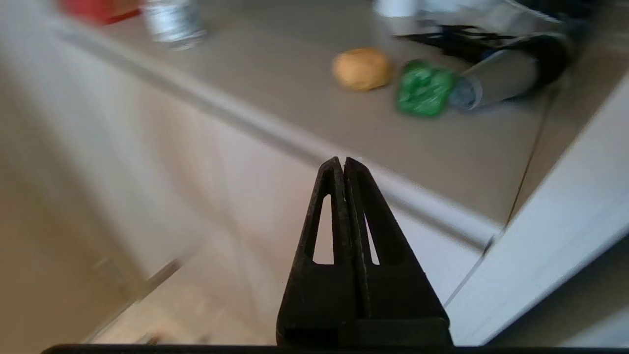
Input: Along the camera axes (x forward, y left, z up), how far is the tan potato from the camera in each direction? Give signed values in centimeters.
Output: [45.2, -6.4, 16.0]
Input: Where is the pepper located with respect to the camera? Answer as x, y, z in centimeters, with axes x forward, y left, z up.
Output: [40.0, -13.9, 11.9]
